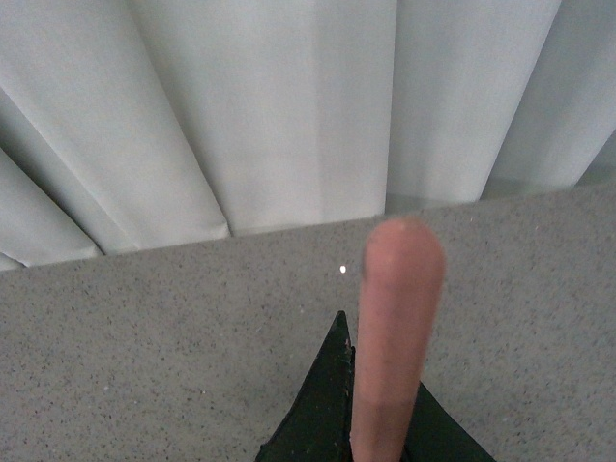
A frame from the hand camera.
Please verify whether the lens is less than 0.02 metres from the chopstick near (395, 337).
No
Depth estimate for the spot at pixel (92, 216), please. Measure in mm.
382 millimetres
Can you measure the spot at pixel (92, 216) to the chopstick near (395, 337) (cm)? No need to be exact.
40 centimetres
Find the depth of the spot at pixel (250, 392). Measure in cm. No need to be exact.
32 centimetres
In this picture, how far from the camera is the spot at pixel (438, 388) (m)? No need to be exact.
0.31 metres
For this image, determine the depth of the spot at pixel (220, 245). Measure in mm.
408 millimetres
